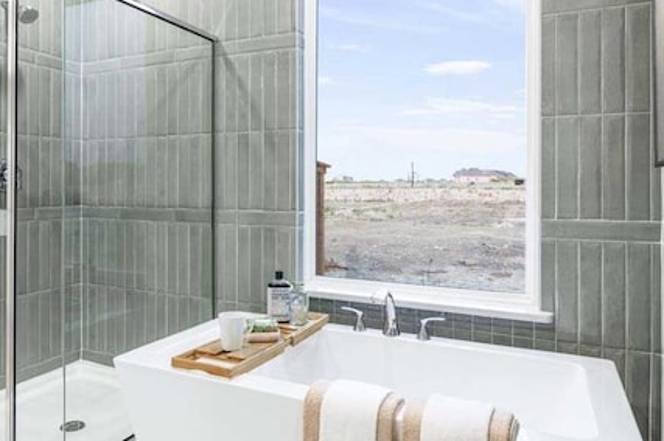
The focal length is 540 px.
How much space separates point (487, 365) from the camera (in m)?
2.07

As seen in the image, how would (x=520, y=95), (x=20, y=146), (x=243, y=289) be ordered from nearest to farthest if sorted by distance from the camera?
(x=20, y=146)
(x=520, y=95)
(x=243, y=289)

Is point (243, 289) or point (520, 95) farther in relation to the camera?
point (243, 289)

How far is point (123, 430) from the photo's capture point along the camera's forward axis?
2239 millimetres

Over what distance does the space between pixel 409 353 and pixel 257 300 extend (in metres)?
0.81

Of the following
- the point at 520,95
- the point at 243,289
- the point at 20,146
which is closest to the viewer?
the point at 20,146

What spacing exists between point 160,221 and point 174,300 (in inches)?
15.2

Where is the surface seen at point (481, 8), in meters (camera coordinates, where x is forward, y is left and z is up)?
(2.29, -0.63, 0.90)

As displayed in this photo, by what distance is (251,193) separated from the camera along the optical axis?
2592 mm

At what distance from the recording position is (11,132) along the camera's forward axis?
1.89 meters

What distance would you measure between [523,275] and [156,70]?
180 centimetres

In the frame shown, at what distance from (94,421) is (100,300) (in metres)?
0.47

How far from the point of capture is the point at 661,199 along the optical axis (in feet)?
6.51

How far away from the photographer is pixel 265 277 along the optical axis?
8.53 ft

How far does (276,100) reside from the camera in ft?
8.21

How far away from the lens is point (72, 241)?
196 cm

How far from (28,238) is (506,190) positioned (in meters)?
1.89

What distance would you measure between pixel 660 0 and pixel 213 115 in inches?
72.9

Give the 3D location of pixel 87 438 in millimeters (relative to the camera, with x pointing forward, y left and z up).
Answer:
(2072, 948, -843)

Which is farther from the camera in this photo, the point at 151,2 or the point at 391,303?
the point at 151,2

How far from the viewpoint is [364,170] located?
251 centimetres

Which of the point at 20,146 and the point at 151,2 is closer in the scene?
the point at 20,146

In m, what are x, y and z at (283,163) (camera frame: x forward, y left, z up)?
(2.52, 0.23, 0.27)
